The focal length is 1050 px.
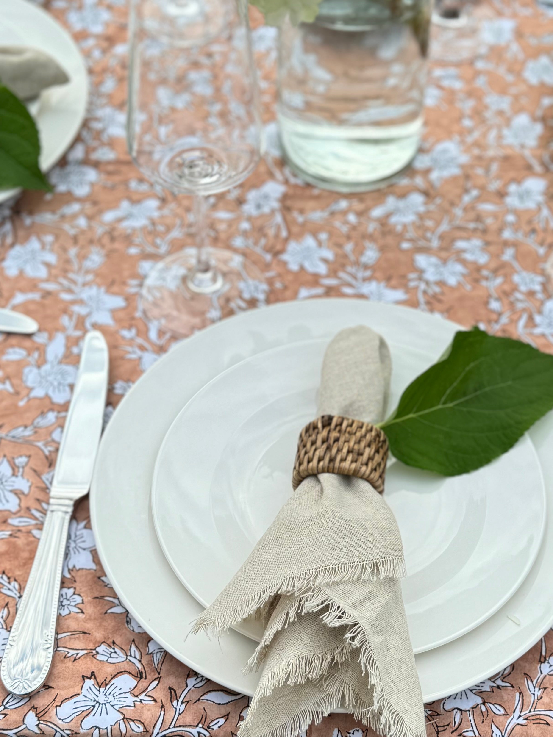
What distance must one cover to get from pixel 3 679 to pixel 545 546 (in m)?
0.36

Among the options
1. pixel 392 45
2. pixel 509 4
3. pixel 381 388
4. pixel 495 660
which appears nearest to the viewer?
pixel 495 660

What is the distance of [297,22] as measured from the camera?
78 cm

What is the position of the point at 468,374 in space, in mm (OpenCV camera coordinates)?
(138, 4, 747)

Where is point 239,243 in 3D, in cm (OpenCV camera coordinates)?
(-3, -11, 93)

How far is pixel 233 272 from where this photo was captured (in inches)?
35.6

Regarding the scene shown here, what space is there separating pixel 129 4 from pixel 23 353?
483 mm

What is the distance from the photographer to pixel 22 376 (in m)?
0.83

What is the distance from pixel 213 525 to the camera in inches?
27.4

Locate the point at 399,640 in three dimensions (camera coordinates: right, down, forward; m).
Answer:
(0.07, 0.16, 0.60)

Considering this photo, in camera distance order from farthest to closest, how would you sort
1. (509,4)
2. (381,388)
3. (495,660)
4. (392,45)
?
1. (509,4)
2. (392,45)
3. (381,388)
4. (495,660)

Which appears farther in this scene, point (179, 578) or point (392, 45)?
point (392, 45)

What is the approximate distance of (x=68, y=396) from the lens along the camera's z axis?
82 cm

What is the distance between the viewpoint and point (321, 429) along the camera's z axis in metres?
0.69

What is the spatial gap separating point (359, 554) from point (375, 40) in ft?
1.55

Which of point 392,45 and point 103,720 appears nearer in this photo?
point 103,720

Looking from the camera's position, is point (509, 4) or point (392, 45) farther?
point (509, 4)

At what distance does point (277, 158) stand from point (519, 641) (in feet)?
1.78

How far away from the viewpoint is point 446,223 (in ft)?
3.10

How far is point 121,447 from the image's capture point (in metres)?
0.75

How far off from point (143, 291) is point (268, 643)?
0.38 metres

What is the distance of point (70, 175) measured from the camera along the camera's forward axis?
983 mm

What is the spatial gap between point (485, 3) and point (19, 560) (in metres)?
0.79
